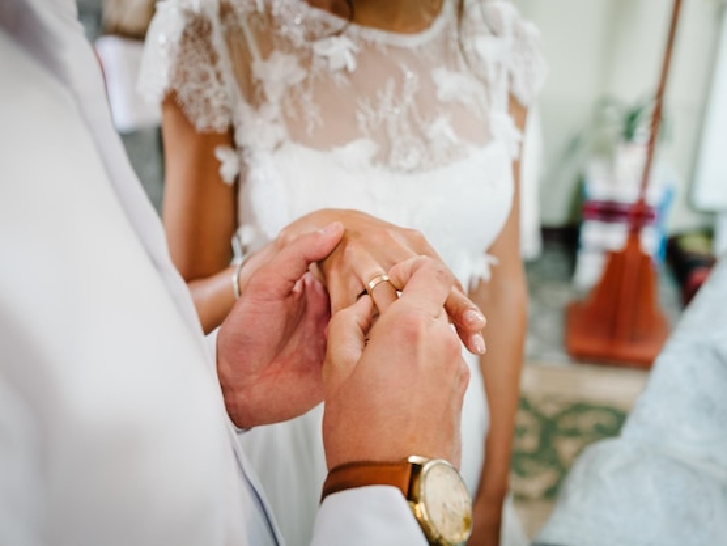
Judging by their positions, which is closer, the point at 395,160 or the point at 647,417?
the point at 647,417

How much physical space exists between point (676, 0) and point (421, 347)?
2.06 metres

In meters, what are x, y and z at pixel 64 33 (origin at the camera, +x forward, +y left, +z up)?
(0.33, 0.15, 0.12)

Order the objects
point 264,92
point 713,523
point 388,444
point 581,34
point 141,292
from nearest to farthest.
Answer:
point 141,292 → point 388,444 → point 713,523 → point 264,92 → point 581,34

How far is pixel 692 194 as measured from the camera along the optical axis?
120 inches

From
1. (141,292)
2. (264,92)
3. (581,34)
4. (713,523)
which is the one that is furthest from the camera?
(581,34)

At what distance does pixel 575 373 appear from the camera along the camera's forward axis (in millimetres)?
2291

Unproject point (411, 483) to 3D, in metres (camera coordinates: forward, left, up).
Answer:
(0.39, -0.03, -0.13)

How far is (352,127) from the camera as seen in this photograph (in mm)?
980

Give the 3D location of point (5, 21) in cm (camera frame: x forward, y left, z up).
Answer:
(30, 17, 12)

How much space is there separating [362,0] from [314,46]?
0.11 m

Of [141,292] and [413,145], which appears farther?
[413,145]

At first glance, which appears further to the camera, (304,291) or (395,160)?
(395,160)

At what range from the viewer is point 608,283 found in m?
2.46

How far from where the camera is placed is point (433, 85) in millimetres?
1041

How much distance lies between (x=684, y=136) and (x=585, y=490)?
8.97 ft

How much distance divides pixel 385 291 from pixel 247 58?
55 cm

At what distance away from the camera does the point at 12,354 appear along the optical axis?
0.28 m

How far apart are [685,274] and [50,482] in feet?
9.65

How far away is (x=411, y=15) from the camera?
105 centimetres

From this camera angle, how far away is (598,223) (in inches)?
109

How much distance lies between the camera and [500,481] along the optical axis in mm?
1086

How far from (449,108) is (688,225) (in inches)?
101
